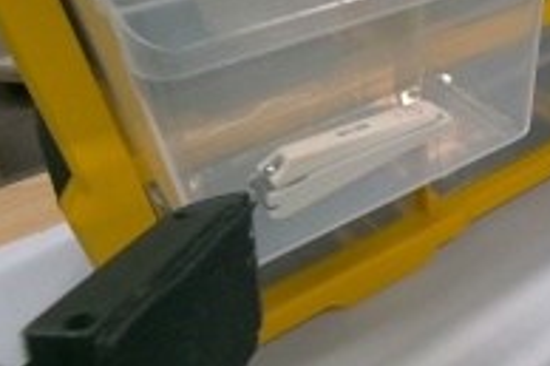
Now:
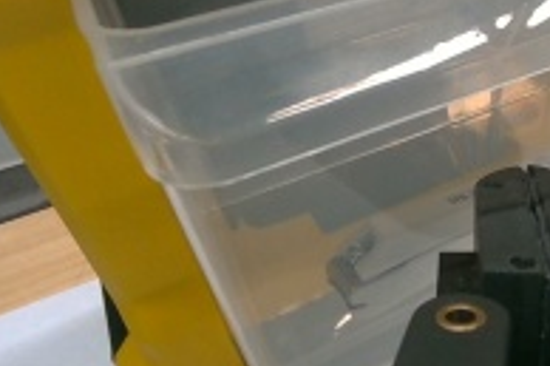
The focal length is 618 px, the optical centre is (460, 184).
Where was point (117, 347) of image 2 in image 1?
[61, 191]
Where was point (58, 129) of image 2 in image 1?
[23, 13]
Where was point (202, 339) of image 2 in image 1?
[119, 174]
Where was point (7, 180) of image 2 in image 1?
out of view
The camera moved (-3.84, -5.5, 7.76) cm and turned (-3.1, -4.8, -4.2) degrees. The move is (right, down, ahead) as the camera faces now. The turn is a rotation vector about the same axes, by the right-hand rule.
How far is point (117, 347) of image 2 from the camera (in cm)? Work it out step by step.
Same point in image 1: (61, 191)
Lens distortion: small
Without the rotation = (61, 191) rotated by (3.1, 4.8, 4.2) degrees = (132, 132)
Disparity in y = 132 - 347 = -215 px
Pixels from centre = 132 - 184 = -52 px
Depth = (focal length * move down - pixels from centre * move ahead) / disparity = (618 * (-5.5) - (-52) * 7.76) / (-215) = (-3399 - (-403.52)) / (-215) = -2995.48 / (-215) = 13.9 cm
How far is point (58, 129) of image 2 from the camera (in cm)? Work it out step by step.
Same point in image 1: (23, 13)
Lens distortion: too large to triangulate
Estimated depth ~ 9.5 cm
